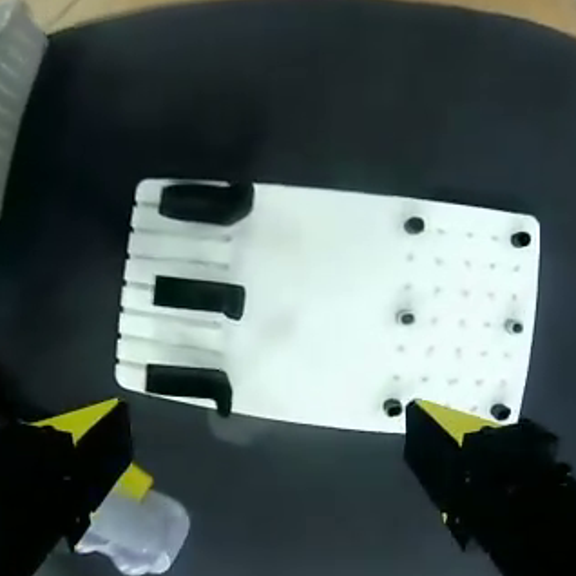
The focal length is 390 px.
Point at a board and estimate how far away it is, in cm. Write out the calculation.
Position in the image: (325, 312)
Edges: (315, 424), (340, 190)
Span in the image = sqrt((340 - 315)^2 + (424 - 190)^2) = 235 px
True span ≈ 15.8 cm
Distance = focal length * true span / span in the image = 390 * 15.8 / 235 = 26.2 cm
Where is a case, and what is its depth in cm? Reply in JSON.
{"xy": [138, 531], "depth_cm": 10.2}
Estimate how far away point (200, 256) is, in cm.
25.9
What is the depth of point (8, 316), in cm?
28.9
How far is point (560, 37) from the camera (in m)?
0.236
